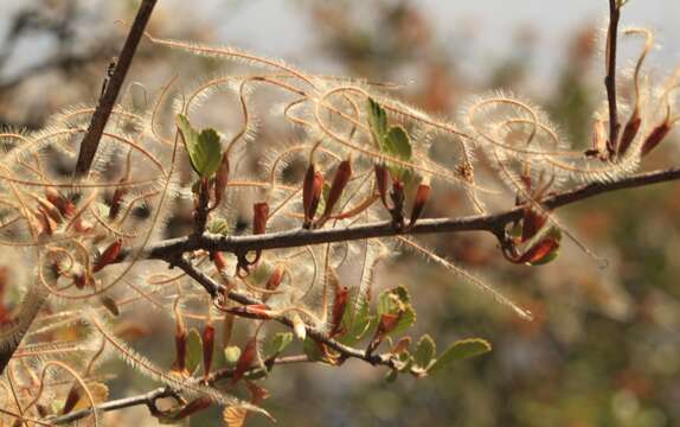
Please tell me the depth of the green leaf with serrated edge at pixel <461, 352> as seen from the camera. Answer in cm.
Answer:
27.5
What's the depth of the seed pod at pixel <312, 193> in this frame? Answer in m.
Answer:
0.242
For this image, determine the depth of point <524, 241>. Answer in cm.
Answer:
24.1
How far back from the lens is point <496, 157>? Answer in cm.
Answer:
24.1
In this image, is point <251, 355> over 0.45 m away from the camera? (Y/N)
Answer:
N
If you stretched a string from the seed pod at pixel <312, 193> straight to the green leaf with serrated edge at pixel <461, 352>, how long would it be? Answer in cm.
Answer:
5.0
